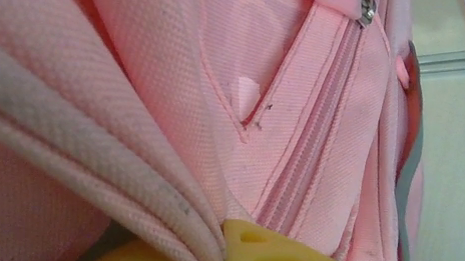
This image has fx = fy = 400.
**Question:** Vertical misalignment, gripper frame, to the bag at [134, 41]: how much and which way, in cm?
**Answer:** 4.9cm up

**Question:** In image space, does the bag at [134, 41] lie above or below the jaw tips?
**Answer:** above

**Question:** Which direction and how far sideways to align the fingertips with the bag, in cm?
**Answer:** 1.5cm left

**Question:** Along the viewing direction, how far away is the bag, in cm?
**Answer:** 7.2cm

